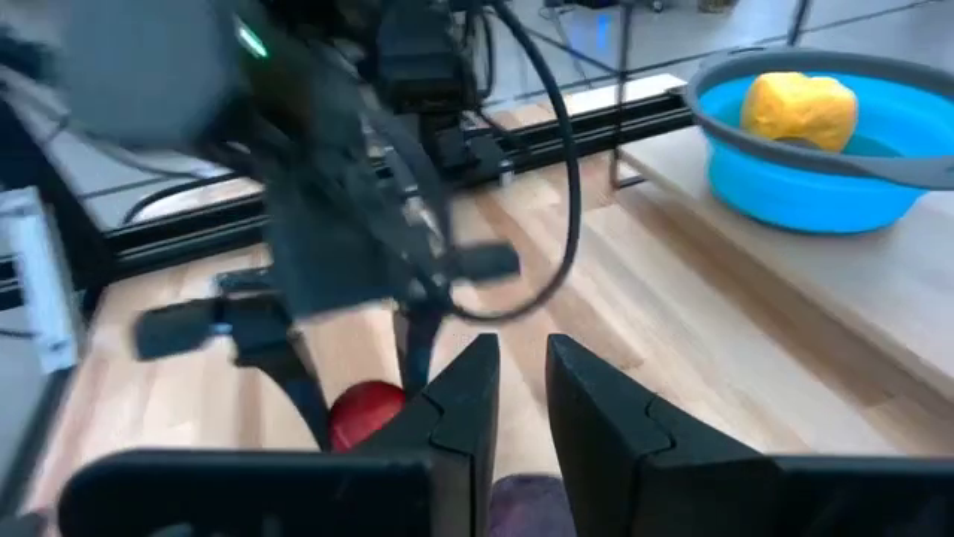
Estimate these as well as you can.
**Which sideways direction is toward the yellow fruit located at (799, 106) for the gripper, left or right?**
Right

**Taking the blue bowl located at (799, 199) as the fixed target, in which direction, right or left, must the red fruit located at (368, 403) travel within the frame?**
Right

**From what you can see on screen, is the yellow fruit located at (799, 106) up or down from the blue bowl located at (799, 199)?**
Up

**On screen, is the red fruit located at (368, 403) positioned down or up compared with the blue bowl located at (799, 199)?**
Down

